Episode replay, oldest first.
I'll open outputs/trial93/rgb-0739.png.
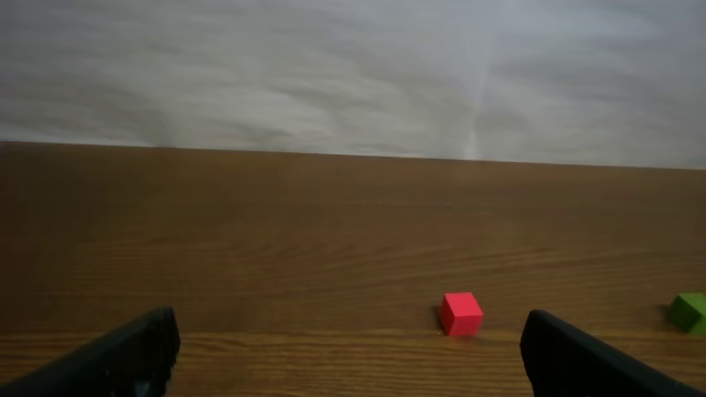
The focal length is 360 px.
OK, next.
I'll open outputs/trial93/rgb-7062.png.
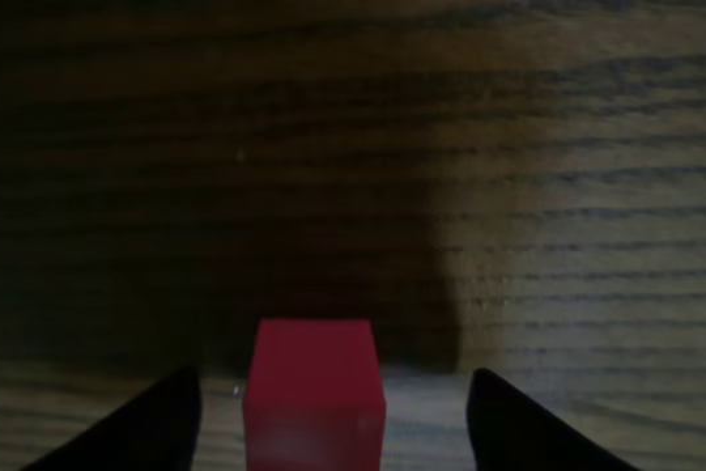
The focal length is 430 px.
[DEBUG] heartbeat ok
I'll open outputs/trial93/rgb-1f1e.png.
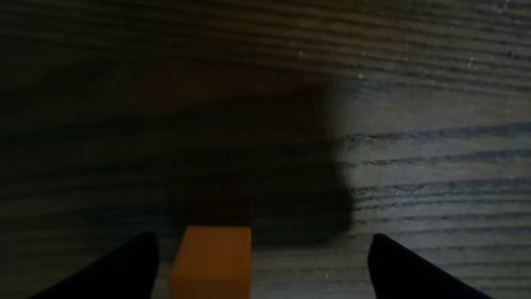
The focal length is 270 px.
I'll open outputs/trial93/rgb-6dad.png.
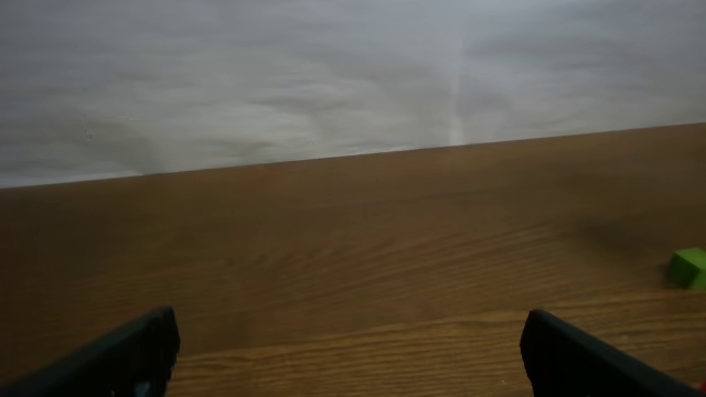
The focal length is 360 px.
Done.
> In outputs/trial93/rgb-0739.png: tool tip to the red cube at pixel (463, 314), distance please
About 23.4 cm.
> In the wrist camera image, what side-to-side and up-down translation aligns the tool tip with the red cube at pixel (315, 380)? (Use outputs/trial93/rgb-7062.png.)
Left by 0.2 cm, up by 1.7 cm.
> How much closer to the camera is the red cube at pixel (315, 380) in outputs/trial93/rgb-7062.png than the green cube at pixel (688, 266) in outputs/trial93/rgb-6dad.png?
24.9 cm.
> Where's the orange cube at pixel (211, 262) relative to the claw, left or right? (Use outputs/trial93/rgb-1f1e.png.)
Left.
